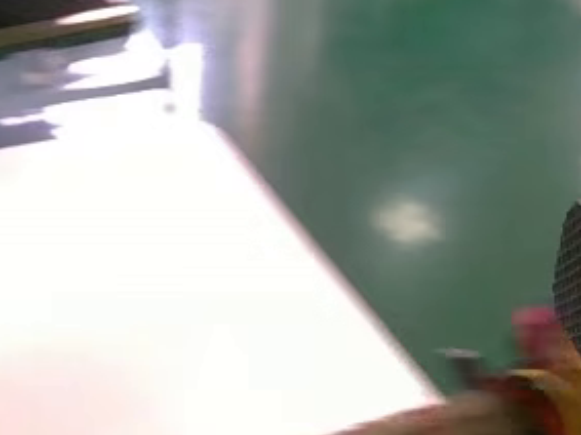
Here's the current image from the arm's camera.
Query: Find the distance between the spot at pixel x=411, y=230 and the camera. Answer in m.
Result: Roughly 2.18 m.
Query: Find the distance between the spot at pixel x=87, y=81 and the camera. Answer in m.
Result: Roughly 1.85 m.
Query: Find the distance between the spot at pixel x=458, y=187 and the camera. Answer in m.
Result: Roughly 2.33 m.
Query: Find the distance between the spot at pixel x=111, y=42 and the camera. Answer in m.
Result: Roughly 1.90 m.
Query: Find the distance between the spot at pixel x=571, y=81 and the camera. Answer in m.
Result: Roughly 2.80 m.
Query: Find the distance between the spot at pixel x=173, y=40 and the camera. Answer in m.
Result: Roughly 2.91 m.
